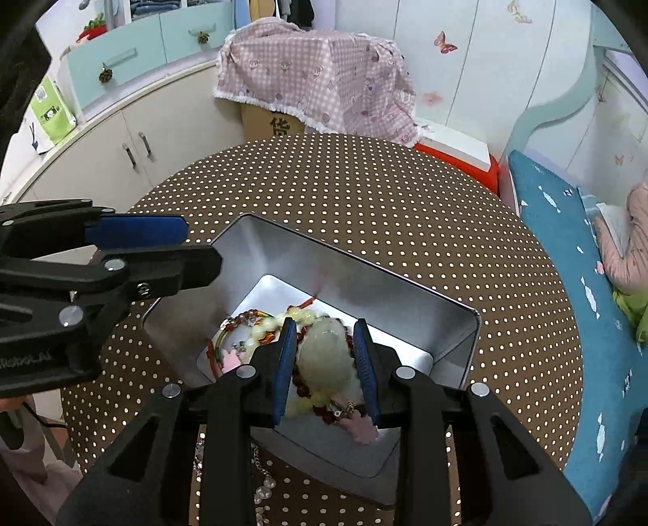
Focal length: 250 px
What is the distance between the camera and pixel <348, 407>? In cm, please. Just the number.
12.5
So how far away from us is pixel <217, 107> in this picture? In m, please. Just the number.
0.816
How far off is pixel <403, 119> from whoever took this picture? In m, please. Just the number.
1.013
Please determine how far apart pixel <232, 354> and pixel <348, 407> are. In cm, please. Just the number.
8.2
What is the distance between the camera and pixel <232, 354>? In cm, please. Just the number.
15.1
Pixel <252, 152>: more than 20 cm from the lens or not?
Yes.
